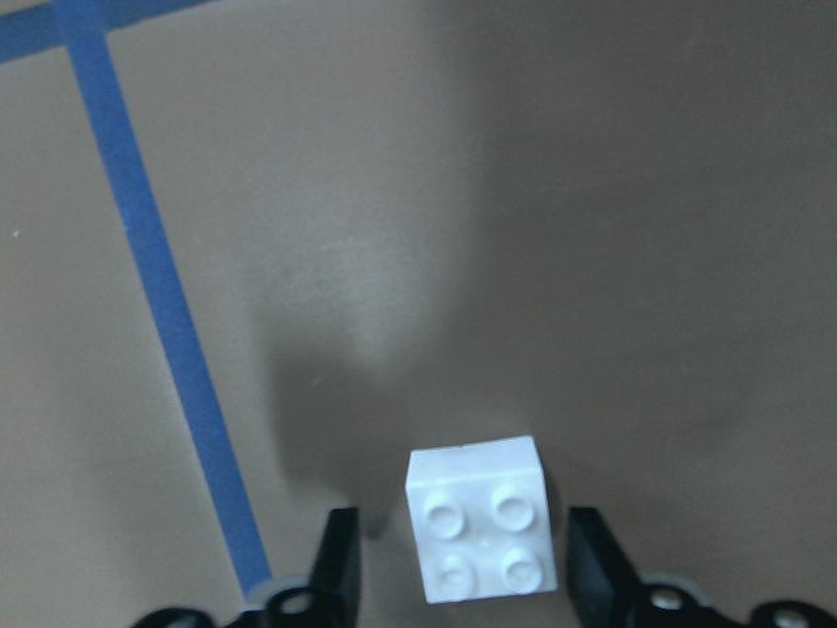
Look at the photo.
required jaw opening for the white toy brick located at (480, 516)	1.3 inches.
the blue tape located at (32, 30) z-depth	5.7 inches.
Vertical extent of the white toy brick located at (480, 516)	0.9 inches.
